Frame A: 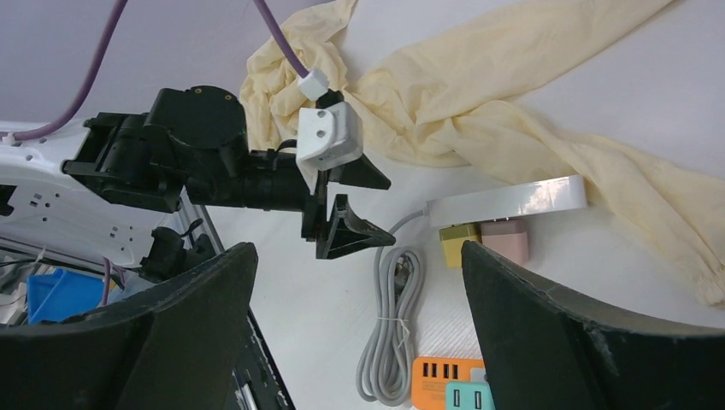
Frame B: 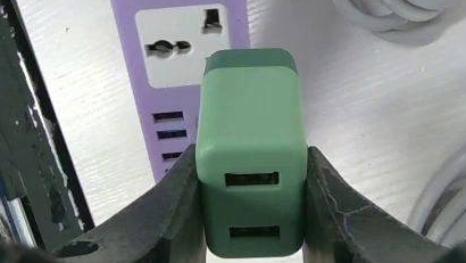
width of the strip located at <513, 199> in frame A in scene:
3.2 centimetres.
